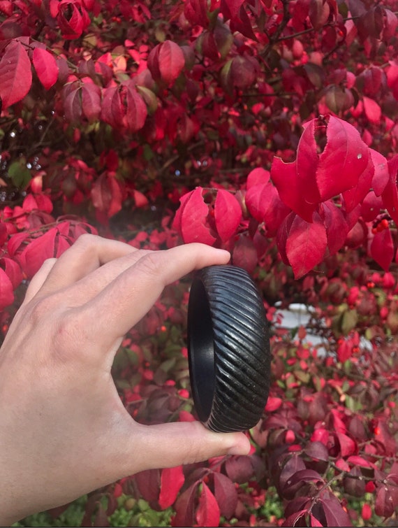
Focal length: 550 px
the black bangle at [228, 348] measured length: 3.4 in.
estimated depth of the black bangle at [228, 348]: 11.2 in.
